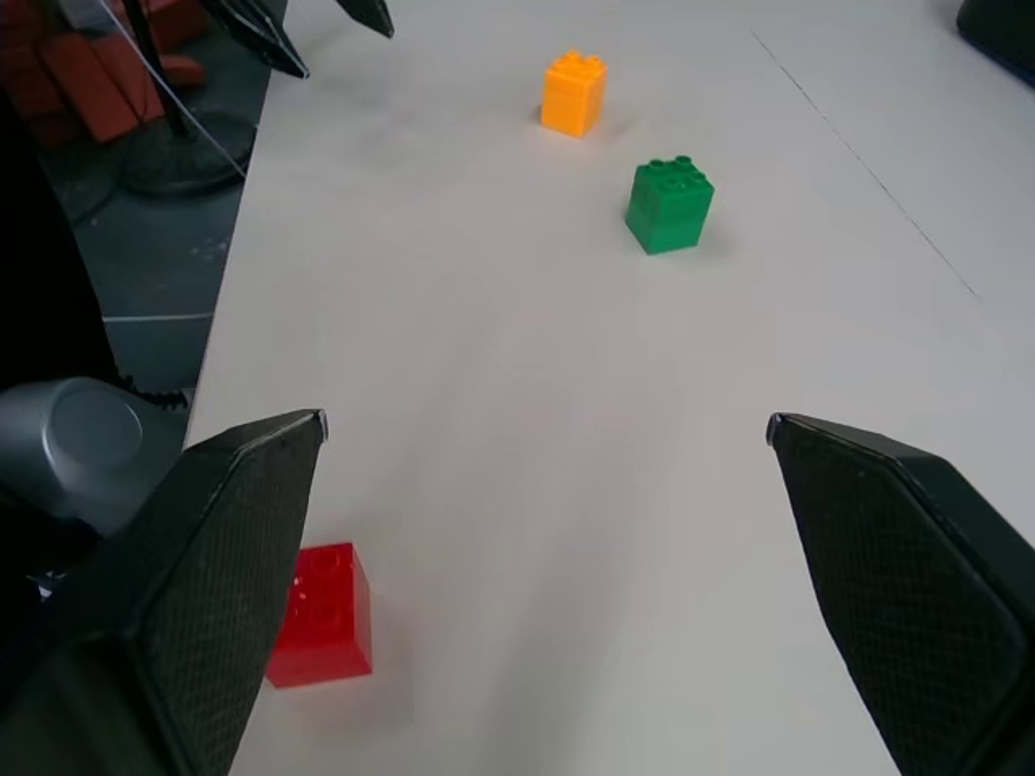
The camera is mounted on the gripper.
Q: With x increasing to the right across the image, is the x-coordinate of the green cube at (670,201) greater than that of the red cube at (321,645)?
Options: yes | no
A: yes
Q: Should the photographer's focus distance for the red cube at (321,645) be set nearer or farther compared with that for the green cube at (670,201)?
Options: farther | nearer
A: nearer
Q: If this picture were projected onto a screen, which side would the red cube at (321,645) be on for the audience in front: right or left?
Options: right | left
A: left
Q: With two side-by-side cameras at this spot, which would have the bigger pixel offset between views: the orange-yellow cube at (576,80) or the red cube at (321,645)?
Options: the orange-yellow cube | the red cube
A: the red cube
